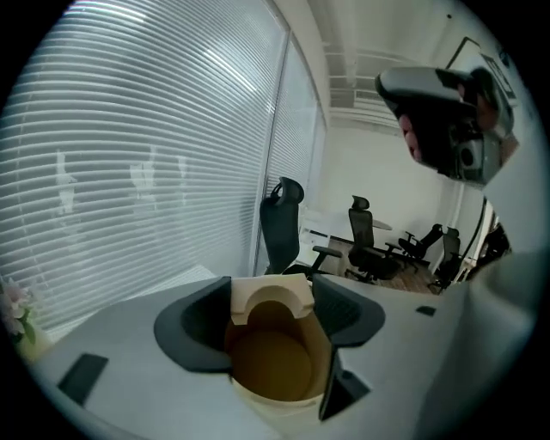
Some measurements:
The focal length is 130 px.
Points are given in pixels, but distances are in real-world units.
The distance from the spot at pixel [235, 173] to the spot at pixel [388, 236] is 11.9 ft.
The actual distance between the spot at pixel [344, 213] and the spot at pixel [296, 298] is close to 10.3 ft.
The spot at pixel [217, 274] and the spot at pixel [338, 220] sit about 9.6 ft from each other.
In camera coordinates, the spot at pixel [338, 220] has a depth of 9.5 ft.
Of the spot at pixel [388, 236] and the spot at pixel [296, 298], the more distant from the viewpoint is the spot at pixel [388, 236].
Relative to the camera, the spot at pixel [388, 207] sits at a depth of 8.2 ft.
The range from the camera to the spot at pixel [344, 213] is 9.2 ft.
